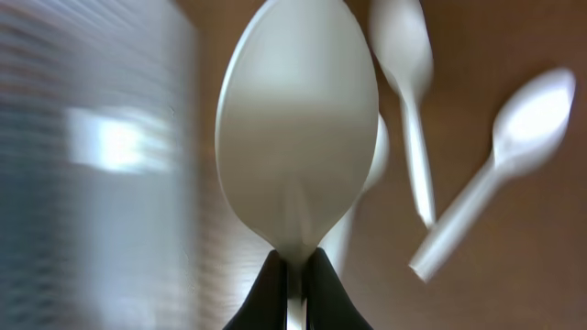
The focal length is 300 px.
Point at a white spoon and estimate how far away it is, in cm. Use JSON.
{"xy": [533, 118], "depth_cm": 22.2}
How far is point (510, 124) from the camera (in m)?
0.228
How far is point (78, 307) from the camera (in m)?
0.270
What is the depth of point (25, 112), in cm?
26.6
